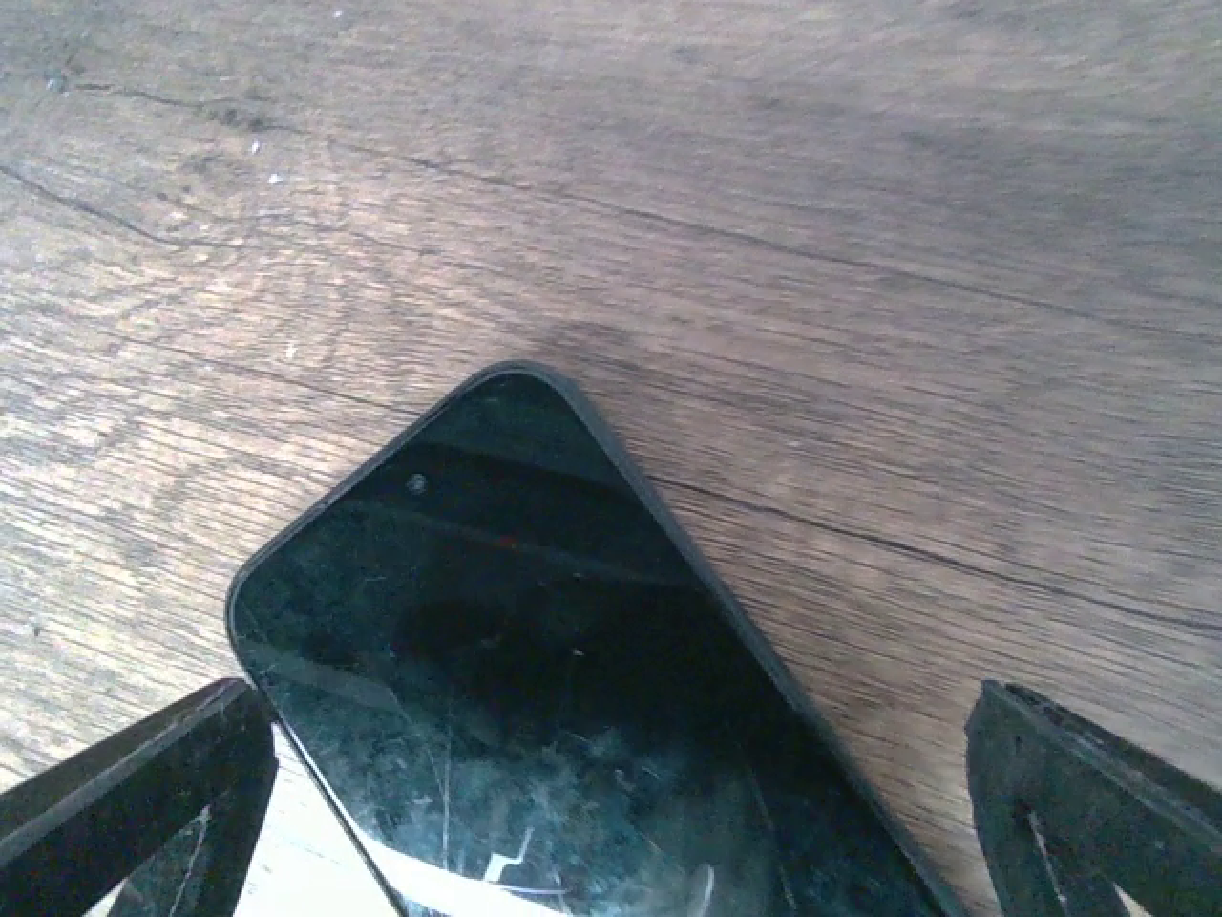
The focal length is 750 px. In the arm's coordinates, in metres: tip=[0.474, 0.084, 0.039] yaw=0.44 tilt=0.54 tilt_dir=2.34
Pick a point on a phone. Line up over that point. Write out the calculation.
Phone: pixel (545, 721)
Going straight down, the gripper lands at: (633, 706)
Error right in the picture ~ -0.013 m
Error up in the picture ~ -0.003 m
Picture right, in the arm's axes = (cos(yaw), sin(yaw)) = (cos(0.44), sin(0.44)) = (0.905, 0.426)
Picture up, in the arm's axes = (-sin(yaw), cos(yaw)) = (-0.426, 0.905)
Move = error right * picture right + error up * picture up = -0.013 * (0.905, 0.426) + (-0.003) * (-0.426, 0.905) = (-0.010, -0.008) m
Goal = tip + move = (0.474, 0.084) + (-0.010, -0.008) = (0.464, 0.076) m
Distance to move = sqrt((-0.010)**2 + (-0.008)**2) = 0.013 m
Lined up before moving (within 0.02 m)? 0.013 < 0.02, so yes
